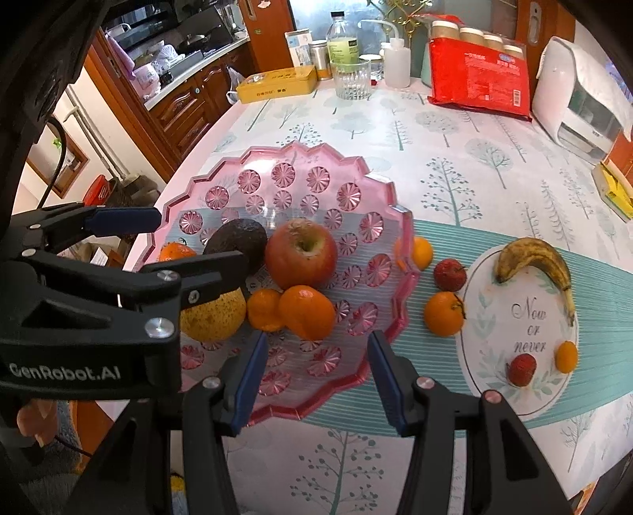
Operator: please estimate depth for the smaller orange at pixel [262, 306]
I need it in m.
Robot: About 0.199 m
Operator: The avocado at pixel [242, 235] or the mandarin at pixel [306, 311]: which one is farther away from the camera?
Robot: The avocado
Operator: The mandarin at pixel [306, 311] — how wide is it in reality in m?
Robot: About 0.047 m
